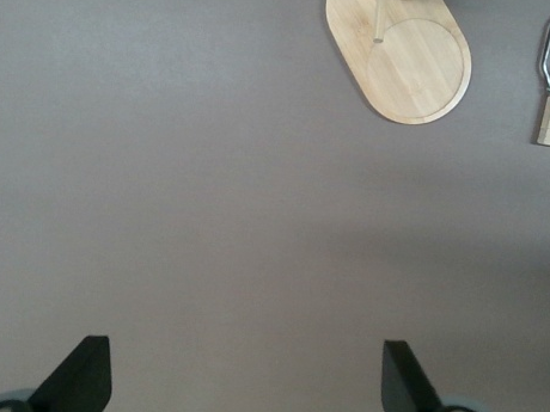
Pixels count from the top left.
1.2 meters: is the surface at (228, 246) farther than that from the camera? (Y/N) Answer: N
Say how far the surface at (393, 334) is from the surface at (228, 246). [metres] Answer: 0.261 meters
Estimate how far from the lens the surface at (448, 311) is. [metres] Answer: 0.641 meters
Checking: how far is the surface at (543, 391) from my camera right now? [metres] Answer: 0.662 meters
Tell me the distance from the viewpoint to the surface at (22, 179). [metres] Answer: 0.624 meters
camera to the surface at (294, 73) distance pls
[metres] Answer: 0.580 meters
